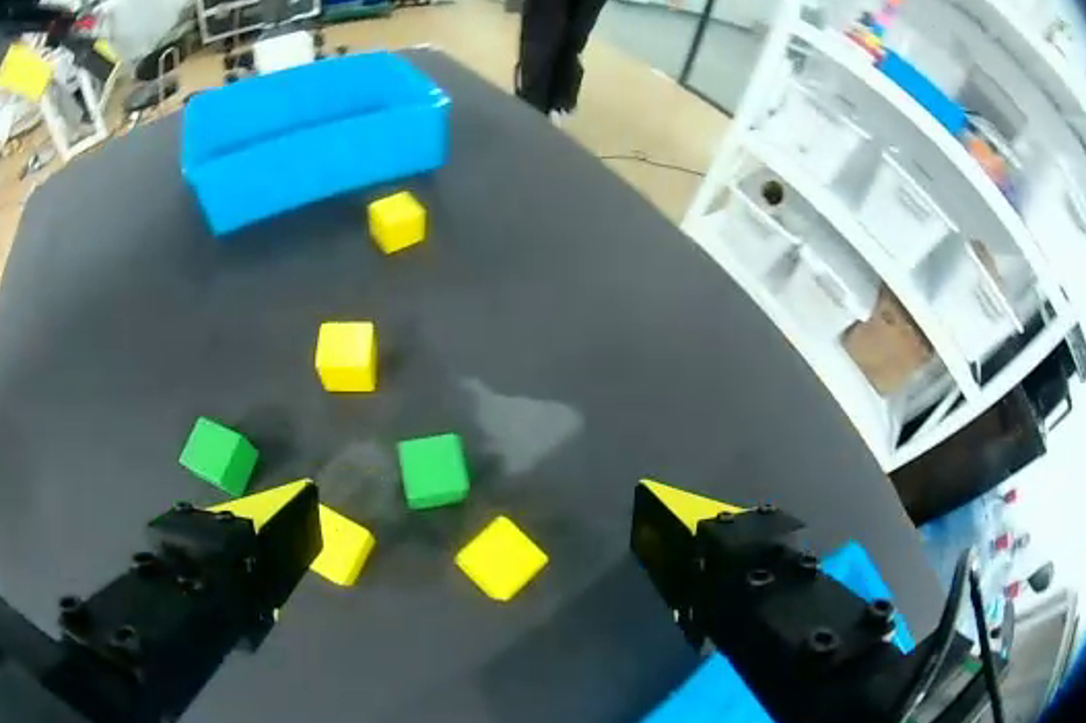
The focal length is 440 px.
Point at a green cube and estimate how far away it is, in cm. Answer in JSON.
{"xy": [433, 472], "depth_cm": 19.8}
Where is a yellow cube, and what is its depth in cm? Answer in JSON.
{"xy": [503, 557], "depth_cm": 17.8}
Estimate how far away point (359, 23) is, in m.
2.670
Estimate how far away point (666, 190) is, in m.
1.698
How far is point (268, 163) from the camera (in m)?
0.282
